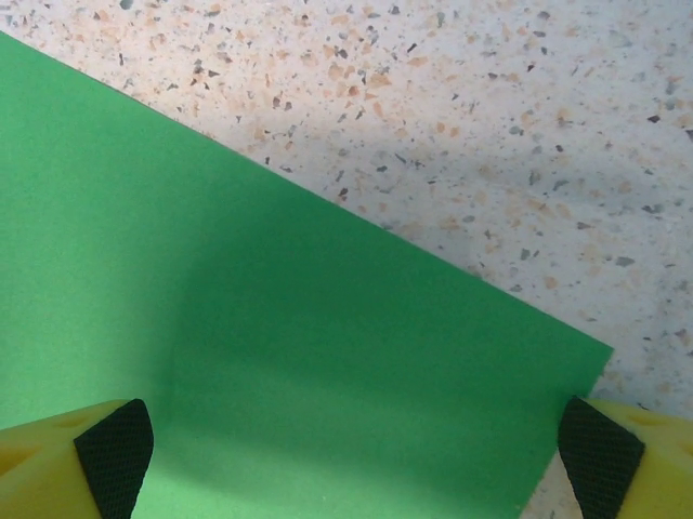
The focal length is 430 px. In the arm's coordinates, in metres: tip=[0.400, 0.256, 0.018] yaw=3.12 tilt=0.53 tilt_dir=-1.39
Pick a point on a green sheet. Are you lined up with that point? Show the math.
Green sheet: at (323, 372)
Spot straight below the gripper: (357, 412)
Gap right in the image ≈ -0.007 m
Gap up in the image ≈ 0.010 m
Image right, in the arm's axes = (cos(yaw), sin(yaw)) = (cos(3.12), sin(3.12)) = (-1.000, 0.022)
Image up, in the arm's axes = (-sin(yaw), cos(yaw)) = (-0.022, -1.000)
Move = gap right · image right + gap up · image up = -0.007 · (-1.000, 0.022) + 0.010 · (-0.022, -1.000) = (0.007, -0.010) m
Goal = tip + move = (0.400, 0.256) + (0.007, -0.010) = (0.407, 0.246) m
Distance to move = √(0.007² + (-0.010)²) = 0.012 m
Lined up (within 0.02 m)? 0.012 < 0.02, so yes
